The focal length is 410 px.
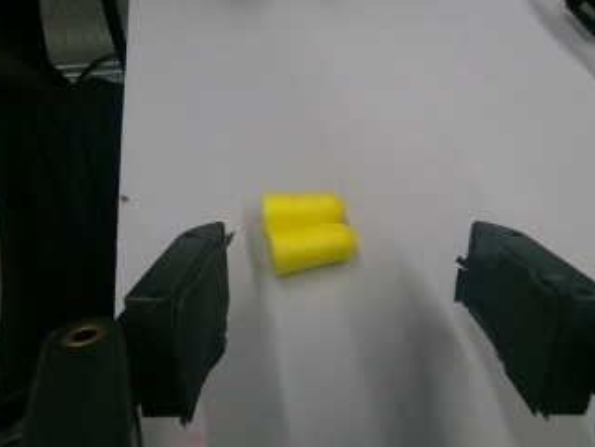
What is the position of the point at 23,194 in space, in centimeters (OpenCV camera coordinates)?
(-14.2, -1.5, 21.4)

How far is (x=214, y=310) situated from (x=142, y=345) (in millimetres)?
20

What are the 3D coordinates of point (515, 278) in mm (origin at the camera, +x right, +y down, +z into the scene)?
(39, 10, 70)

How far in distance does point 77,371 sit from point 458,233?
107 mm

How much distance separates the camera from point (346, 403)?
9.7 centimetres

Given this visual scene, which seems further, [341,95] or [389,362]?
[341,95]

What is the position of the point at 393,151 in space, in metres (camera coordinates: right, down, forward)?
(0.034, -0.025, 0.142)

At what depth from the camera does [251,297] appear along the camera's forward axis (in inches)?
4.40

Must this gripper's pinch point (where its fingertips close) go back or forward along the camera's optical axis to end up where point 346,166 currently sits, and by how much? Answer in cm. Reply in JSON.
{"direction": "forward", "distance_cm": 2.6}

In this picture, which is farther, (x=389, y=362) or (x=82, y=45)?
(x=82, y=45)

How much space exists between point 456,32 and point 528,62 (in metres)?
0.04

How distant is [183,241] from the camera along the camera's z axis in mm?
83

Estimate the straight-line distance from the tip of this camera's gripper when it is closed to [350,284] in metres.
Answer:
0.01

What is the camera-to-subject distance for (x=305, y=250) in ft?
0.36

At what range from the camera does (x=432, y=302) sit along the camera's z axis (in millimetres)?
112

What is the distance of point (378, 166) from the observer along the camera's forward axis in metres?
0.14

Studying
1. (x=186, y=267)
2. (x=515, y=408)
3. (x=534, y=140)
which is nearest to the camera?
(x=186, y=267)

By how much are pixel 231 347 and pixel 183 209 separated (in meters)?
0.05

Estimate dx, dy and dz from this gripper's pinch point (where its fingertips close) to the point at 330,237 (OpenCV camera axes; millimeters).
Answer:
(-4, -3, 0)

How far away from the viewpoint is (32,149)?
0.23m

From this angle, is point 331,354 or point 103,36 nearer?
point 331,354

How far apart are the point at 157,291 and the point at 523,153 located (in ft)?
0.45

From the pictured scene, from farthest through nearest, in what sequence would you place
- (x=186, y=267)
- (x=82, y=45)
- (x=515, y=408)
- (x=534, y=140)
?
(x=82, y=45) → (x=534, y=140) → (x=515, y=408) → (x=186, y=267)

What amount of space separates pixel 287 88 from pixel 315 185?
4.9cm

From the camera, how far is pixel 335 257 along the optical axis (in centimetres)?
11.4

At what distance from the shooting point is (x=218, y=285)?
8.3 centimetres

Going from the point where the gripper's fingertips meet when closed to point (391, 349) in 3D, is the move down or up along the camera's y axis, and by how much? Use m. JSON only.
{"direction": "down", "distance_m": 0.026}
